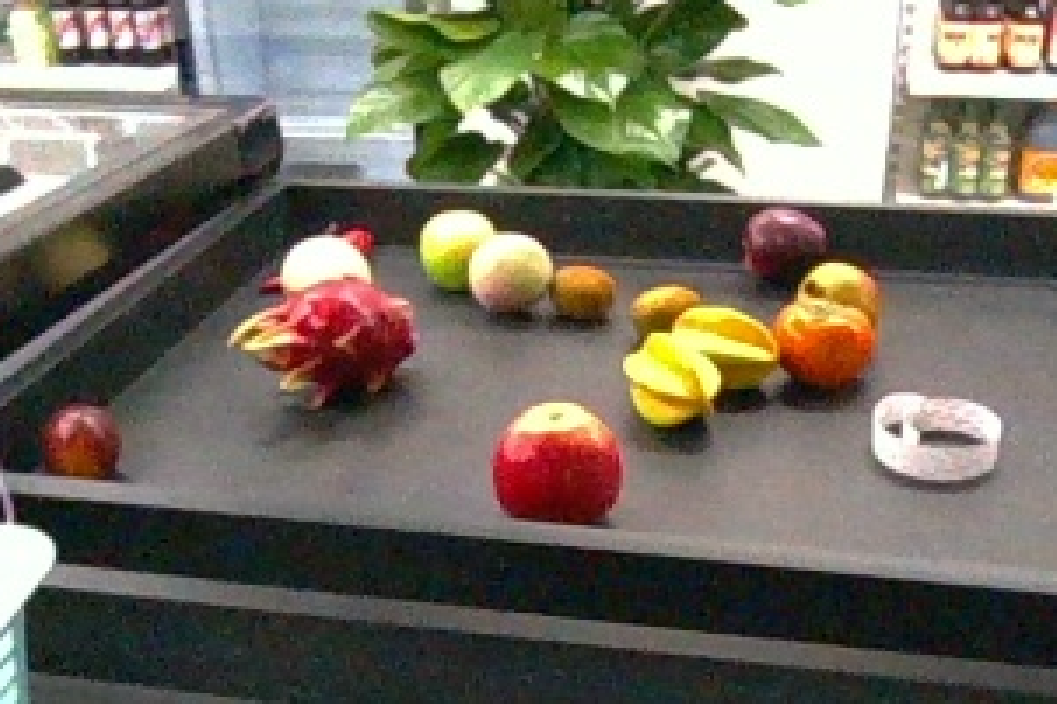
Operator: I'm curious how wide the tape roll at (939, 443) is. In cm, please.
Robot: Approximately 9.9 centimetres
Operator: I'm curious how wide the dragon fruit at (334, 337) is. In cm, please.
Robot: Approximately 9.4 centimetres
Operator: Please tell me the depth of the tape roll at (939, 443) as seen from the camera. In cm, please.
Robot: Approximately 112.9 centimetres
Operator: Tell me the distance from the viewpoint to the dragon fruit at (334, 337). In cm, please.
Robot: Approximately 118.5 centimetres
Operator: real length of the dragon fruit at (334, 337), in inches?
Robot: Approximately 5.4 inches
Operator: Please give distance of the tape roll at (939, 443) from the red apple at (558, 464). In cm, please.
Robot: Approximately 33.6 centimetres
